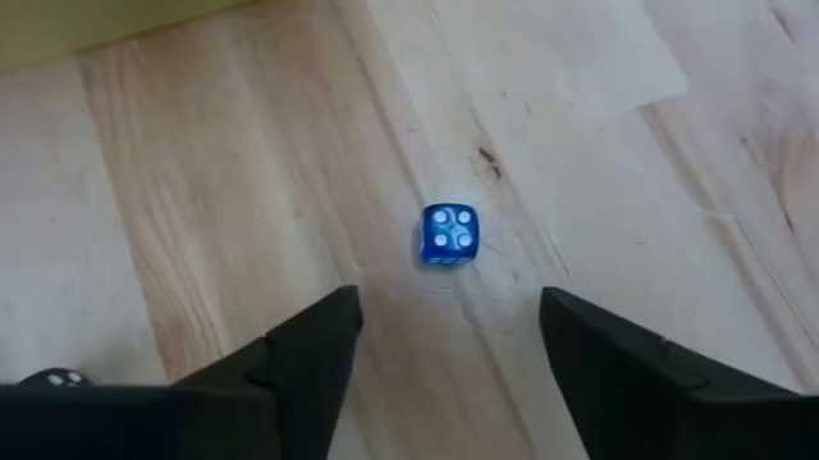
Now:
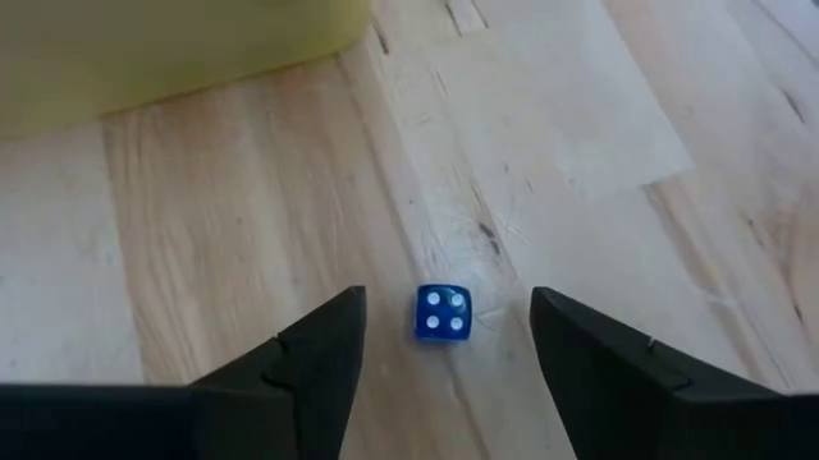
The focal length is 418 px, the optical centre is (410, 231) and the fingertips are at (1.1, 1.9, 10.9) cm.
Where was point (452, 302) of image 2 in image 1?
[459, 219]
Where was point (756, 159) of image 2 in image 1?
[750, 79]
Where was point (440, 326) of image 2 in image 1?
[449, 243]
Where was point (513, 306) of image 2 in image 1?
[517, 227]
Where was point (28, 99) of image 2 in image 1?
out of view
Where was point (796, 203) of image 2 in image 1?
[786, 120]
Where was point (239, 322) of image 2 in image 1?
[243, 258]
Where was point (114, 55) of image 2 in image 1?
out of view
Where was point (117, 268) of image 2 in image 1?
[110, 209]
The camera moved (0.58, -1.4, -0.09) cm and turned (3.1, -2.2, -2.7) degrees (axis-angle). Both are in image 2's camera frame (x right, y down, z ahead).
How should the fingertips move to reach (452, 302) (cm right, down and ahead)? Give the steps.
Match in image 1: (459, 219)
Lens distortion: small
Corrected for the turn = (459, 219) rotated by (-3.1, 2.2, 2.7) degrees = (475, 244)
Disparity in y = 244 - 302 = -58 px
Pixels from centre = 244 - 231 = 13 px
Depth = (focal length · move down - pixels from centre · move ahead) / disparity = (418 · (-1.4) - 13 · (-0.09)) / (-58) = (-585.2 - (-1.17)) / (-58) = -584.03 / (-58) = 10.1 cm
Right of the camera = (x - centre x) · depth / focal length = (452 - 410) · 10.1 / 418 = 1.0 cm
Down from the camera = (y - centre y) · depth / focal length = (302 - 231) · 10.1 / 418 = 1.7 cm
Offset = (right, down, depth) - fingertips = (1.0, 1.7, 10.1) - (1.1, 1.9, 10.9) = (-0.1, -0.2, -0.8) cm
Is that point where the fingertips would close? yes
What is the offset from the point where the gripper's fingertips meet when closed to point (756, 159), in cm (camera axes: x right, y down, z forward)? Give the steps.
Match in image 1: (750, 79)
Lens distortion: small
Corrected for the turn = (750, 79) rotated by (-3.1, 2.2, 2.7) degrees = (778, 116)
Disparity in y = 116 - 159 = -43 px
Pixels from centre = 116 - 231 = -115 px
Depth = (focal length · move down - pixels from centre · move ahead) / disparity = (418 · (-1.4) - (-115) · (-0.09)) / (-43) = (-585.2 - 10.35) / (-43) = -595.55 / (-43) = 13.8 cm
Right of the camera ≈ 11.6 cm
Down from the camera ≈ -2.4 cm
Offset = (right, down, depth) - fingertips = (11.6, -2.4, 13.8) - (1.1, 1.9, 10.9) = (10.5, -4.3, 2.9) cm
Is that point where the fingertips would close? no
